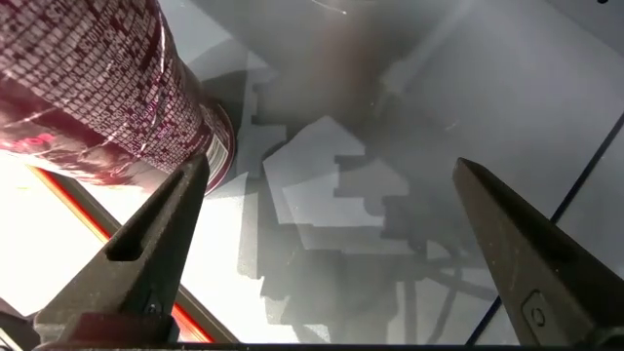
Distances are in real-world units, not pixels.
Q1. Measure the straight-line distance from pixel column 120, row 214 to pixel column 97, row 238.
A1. 1.8 cm

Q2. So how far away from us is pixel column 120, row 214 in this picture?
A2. 17.7 cm

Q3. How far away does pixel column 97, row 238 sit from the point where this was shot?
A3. 17.5 cm

